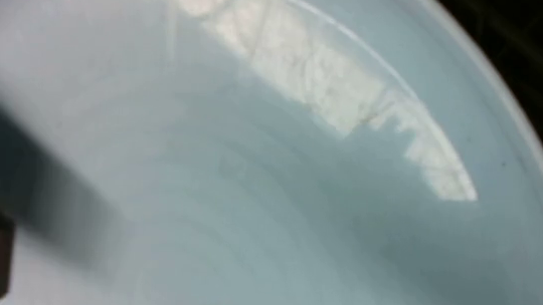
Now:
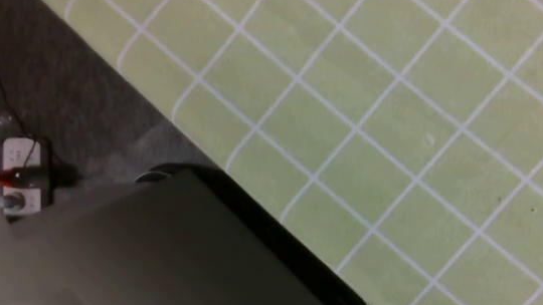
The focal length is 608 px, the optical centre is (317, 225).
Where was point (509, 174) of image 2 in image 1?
out of view
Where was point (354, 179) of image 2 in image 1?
out of view
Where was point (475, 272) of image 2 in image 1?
out of view
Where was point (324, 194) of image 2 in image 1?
out of view
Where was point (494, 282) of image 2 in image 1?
out of view
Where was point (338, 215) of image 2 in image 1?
out of view
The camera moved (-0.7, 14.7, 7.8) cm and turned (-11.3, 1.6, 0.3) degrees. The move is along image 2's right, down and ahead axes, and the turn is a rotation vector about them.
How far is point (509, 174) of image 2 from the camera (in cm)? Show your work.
In image 1: out of view, so can't triangulate
Estimated depth: about 36.1 cm
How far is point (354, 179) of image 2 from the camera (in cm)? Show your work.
In image 1: out of view, so can't triangulate
Estimated depth: about 37.4 cm
